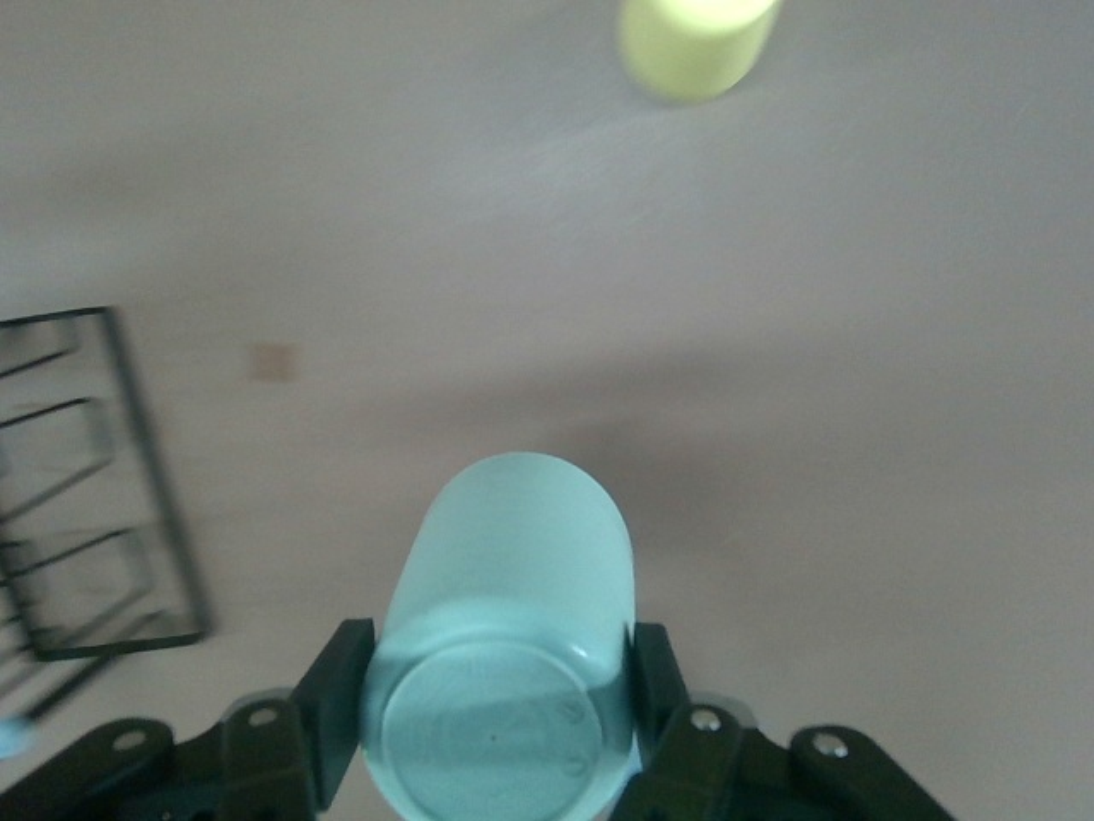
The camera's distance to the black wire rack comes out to 44.2 centimetres.
